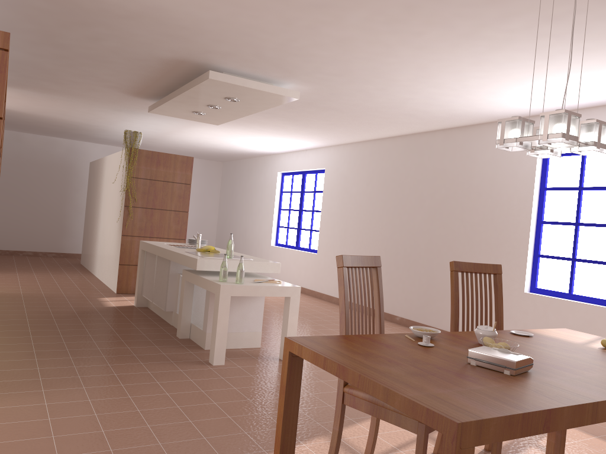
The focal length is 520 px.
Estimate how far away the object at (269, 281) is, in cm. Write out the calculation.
Endpoints: (254, 280), (281, 281)
Actual size ~ 24.2 cm
Size in the image = sqrt((281 - 254)**2 + (281 - 280)**2) = 27 px
Depth = focal length * actual size / size in the image = 520 * 24.2 / 27 = 466.1 cm
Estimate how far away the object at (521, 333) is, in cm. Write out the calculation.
Endpoints: (510, 331), (533, 335)
Actual size ~ 11.7 cm
Size in the image = sqrt((533 - 510)**2 + (335 - 331)**2) = 23 px
Depth = focal length * actual size / size in the image = 520 * 11.7 / 23 = 264.5 cm
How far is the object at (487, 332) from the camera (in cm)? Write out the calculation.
Endpoints: (476, 337), (495, 328)
Actual size ~ 9.3 cm
Size in the image = sqrt((495 - 476)**2 + (337 - 328)**2) = 21 px
Depth = focal length * actual size / size in the image = 520 * 9.3 / 21 = 230.3 cm
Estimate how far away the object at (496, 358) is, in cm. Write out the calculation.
Endpoints: (468, 352), (532, 368)
Actual size ~ 23.9 cm
Size in the image = sqrt((532 - 468)**2 + (368 - 352)**2) = 66 px
Depth = focal length * actual size / size in the image = 520 * 23.9 / 66 = 188.3 cm
